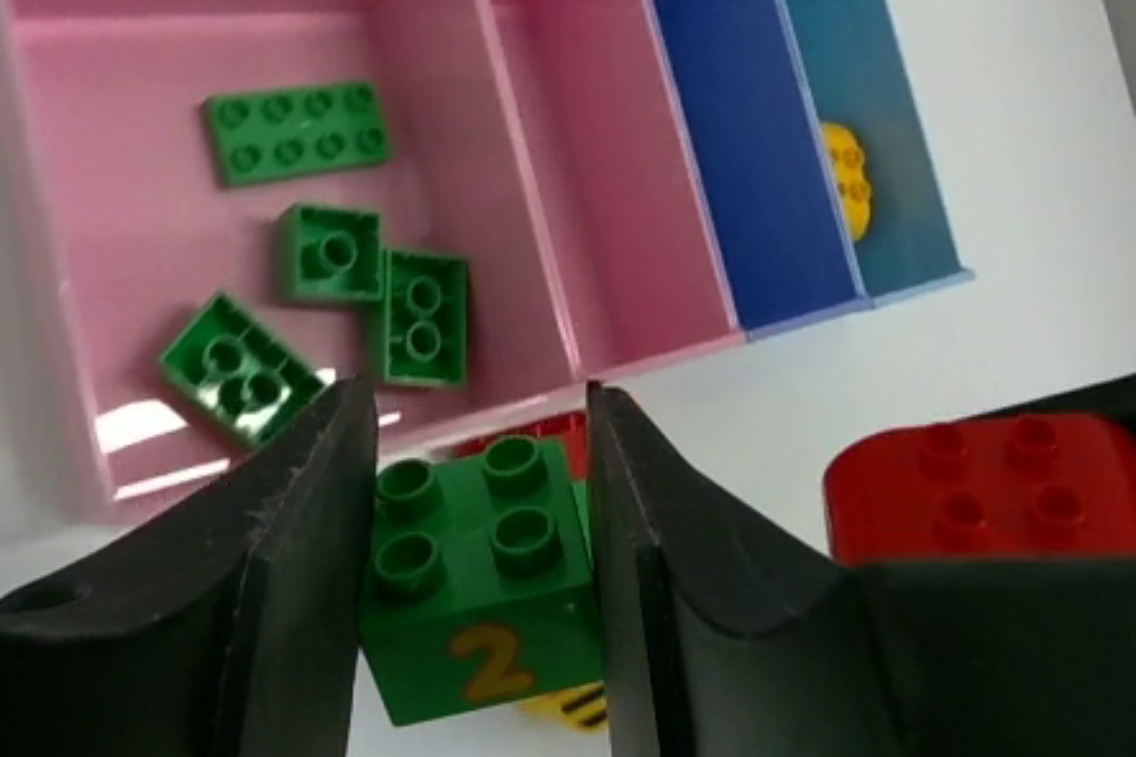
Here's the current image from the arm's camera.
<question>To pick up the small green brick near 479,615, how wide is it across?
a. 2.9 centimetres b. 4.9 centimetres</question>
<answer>a</answer>
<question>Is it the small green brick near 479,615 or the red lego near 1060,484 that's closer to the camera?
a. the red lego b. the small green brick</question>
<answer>b</answer>
